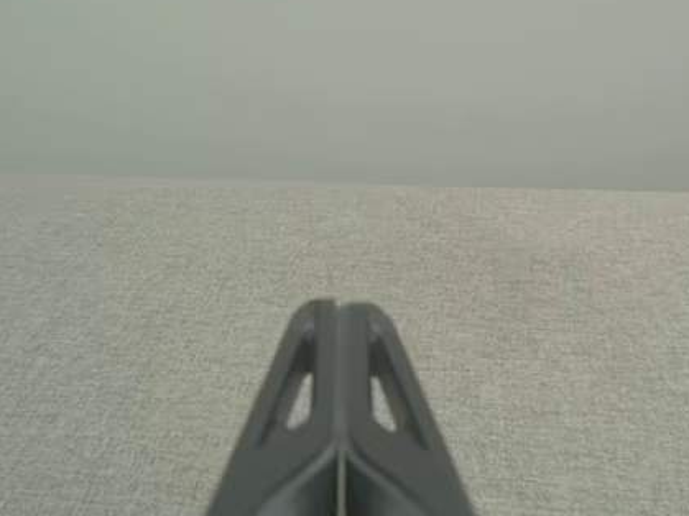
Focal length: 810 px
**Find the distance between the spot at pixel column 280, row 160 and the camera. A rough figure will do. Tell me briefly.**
Maybe 28 inches.

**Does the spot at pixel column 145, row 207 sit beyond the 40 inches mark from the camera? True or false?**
False.

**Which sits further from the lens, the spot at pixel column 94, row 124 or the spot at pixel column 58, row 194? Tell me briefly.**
The spot at pixel column 94, row 124 sits farther back.

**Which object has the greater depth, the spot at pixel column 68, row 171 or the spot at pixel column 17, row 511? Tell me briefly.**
The spot at pixel column 68, row 171 lies farther out.

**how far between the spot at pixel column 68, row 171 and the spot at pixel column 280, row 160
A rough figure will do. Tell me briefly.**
About 8 inches apart.

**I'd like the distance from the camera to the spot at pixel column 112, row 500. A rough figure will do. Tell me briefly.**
Its depth is about 10 inches.

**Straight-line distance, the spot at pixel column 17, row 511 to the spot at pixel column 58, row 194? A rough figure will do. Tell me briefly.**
Approximately 10 inches.

